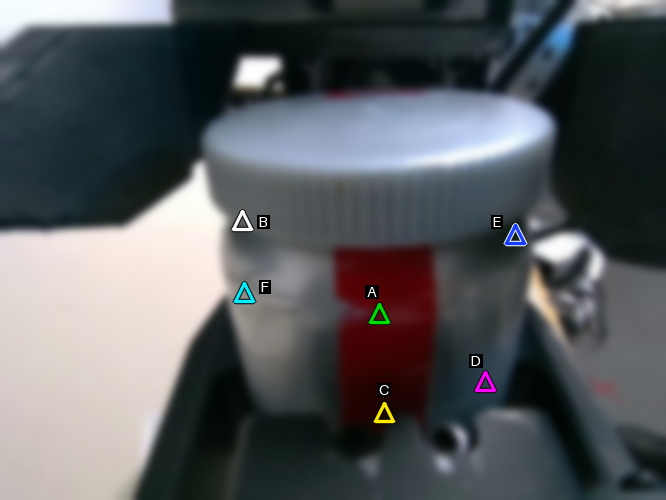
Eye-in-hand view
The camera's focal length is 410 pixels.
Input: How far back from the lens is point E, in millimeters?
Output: About 66 mm.
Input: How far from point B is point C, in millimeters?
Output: About 41 mm.
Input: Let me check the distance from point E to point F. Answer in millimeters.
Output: About 46 mm.
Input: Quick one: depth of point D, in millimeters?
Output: About 74 mm.
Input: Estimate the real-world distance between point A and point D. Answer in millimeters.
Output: About 28 mm.
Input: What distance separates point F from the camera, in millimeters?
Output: About 70 mm.
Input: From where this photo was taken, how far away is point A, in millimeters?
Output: About 63 mm.
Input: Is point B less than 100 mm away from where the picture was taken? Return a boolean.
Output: True
